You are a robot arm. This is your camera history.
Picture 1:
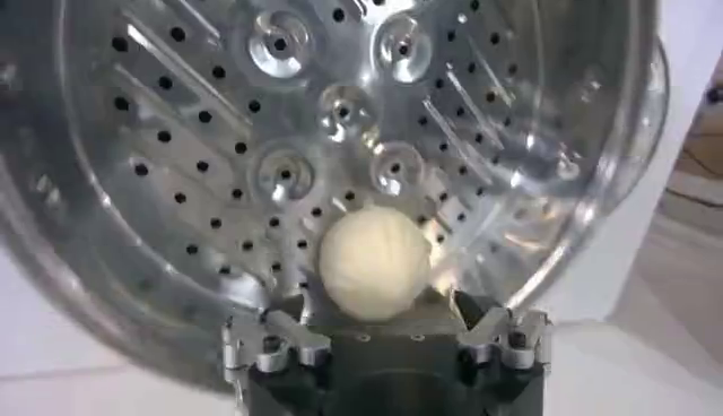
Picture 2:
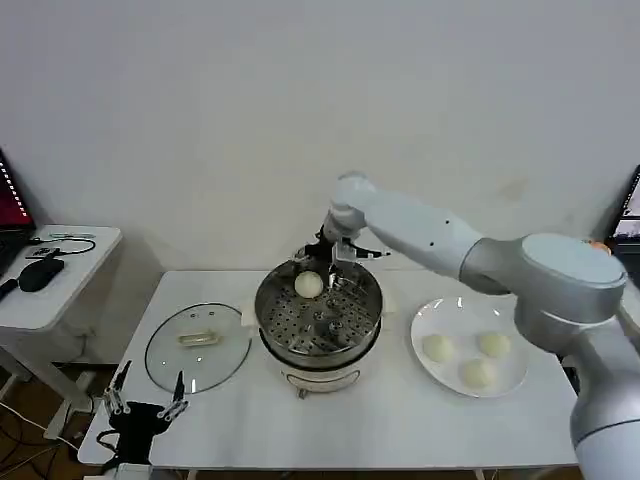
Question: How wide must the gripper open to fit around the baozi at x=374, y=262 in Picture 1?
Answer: Maybe 7.0 cm.

